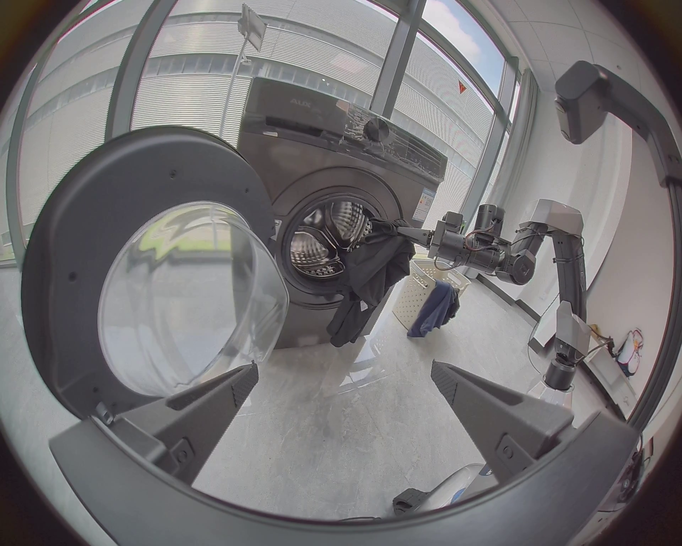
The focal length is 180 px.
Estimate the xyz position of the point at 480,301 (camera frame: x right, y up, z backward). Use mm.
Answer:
(1502, -309, -1683)

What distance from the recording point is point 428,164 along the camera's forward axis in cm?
47.4

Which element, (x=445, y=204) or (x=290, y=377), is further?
(x=445, y=204)

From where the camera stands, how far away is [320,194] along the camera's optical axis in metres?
0.436

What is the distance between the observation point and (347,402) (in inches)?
23.35

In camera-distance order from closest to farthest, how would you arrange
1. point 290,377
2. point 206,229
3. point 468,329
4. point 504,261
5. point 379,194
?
point 206,229 < point 504,261 < point 379,194 < point 290,377 < point 468,329

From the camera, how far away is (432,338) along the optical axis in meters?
1.009

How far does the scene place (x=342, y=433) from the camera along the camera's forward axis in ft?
1.598

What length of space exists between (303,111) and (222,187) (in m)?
0.251

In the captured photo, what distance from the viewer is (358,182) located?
452 mm

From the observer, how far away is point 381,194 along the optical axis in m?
0.497

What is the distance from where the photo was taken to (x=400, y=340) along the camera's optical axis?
94.5cm

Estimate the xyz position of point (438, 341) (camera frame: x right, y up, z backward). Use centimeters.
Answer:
(59.7, -41.8, -100.8)

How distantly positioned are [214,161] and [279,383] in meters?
0.681

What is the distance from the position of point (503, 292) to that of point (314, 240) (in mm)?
2439

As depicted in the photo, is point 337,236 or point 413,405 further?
point 337,236

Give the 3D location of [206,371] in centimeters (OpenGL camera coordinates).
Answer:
(-24.0, -17.7, -26.0)

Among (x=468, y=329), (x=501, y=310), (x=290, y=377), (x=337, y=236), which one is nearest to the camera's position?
(x=290, y=377)

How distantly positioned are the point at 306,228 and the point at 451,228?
0.570 meters

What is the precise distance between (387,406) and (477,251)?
64.3 centimetres

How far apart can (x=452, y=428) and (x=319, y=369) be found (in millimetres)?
618

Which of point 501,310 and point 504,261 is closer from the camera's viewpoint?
point 504,261

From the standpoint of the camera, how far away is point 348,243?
908mm
